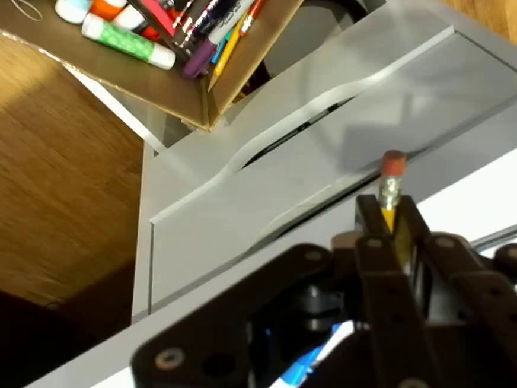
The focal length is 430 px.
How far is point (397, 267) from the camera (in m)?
0.113
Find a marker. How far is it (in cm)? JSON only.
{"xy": [199, 60], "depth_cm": 41.7}
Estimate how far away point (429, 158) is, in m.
0.276
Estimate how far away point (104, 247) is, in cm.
117.0
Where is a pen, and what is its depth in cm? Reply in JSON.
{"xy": [259, 1], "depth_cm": 38.9}
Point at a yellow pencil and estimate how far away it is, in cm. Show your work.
Pixel: (230, 44)
Opposite edges: (208, 89), (247, 13)
Apparent size = √((247 − 208)² + (89 − 13)²) = 85 px
Real size ≈ 8.0 cm
Distance = focal length × real size ÷ apparent size = 430 × 8.0 ÷ 85 = 40.5 cm
